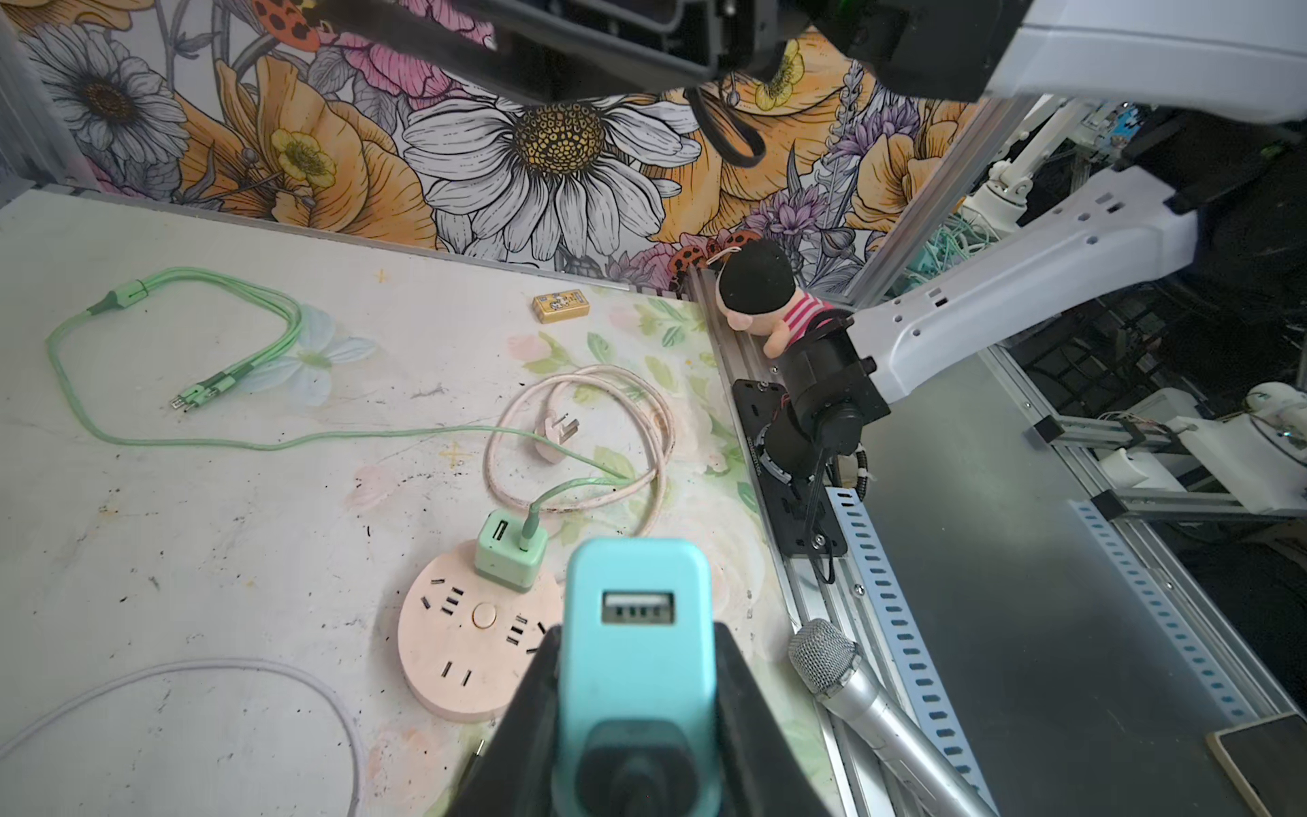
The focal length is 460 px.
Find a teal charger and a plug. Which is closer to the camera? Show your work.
Teal charger: at (637, 662), depth ≈ 7.5 cm
Plug: at (510, 549), depth ≈ 28.3 cm
Comparison: 7.5 < 28.3
Answer: teal charger
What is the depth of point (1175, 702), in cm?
43.9
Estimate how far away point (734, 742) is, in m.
0.066
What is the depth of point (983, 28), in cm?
19.2
